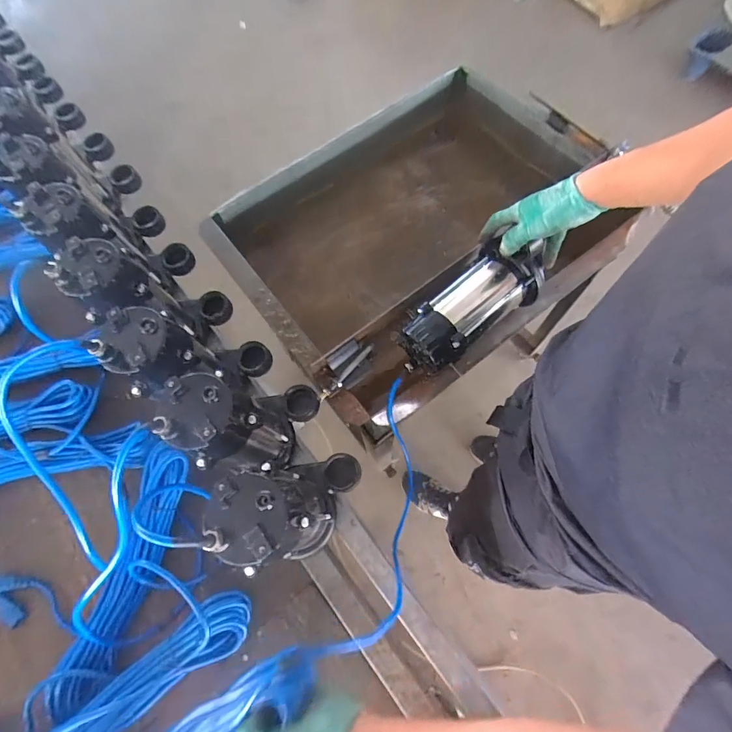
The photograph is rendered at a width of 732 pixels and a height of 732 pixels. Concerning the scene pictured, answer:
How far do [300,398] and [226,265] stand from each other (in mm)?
323

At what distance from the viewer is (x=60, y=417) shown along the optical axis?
0.65 metres

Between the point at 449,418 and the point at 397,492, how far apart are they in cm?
32.5

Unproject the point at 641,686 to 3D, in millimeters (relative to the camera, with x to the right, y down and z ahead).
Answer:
(737, 859, 1074)

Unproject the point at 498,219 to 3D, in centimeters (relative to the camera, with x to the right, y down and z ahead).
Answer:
(19.9, -22.1, 60.3)

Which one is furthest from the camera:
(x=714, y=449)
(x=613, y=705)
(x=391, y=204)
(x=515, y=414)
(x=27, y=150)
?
(x=613, y=705)

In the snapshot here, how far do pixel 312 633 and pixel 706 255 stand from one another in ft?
1.98

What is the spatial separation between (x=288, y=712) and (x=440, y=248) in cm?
89.9

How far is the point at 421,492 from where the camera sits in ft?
4.11

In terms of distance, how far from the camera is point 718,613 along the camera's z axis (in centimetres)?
19.4

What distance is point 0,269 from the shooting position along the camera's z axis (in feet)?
2.55

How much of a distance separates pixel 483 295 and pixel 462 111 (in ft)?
2.00

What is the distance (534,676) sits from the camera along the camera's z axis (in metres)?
1.13

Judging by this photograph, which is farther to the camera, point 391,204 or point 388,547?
point 388,547

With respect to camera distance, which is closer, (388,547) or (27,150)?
(27,150)

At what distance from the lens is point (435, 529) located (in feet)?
4.36

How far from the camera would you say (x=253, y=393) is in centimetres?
68.8

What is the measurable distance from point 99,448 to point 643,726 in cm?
141.1

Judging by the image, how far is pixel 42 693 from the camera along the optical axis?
1.630ft

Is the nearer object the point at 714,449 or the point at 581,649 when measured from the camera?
the point at 714,449

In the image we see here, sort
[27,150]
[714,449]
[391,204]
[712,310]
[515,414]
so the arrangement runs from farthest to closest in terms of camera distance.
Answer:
1. [391,204]
2. [27,150]
3. [515,414]
4. [712,310]
5. [714,449]

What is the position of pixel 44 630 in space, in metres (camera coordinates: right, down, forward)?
(-0.452, 0.372, 0.564)

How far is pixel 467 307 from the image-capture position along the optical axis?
630 mm
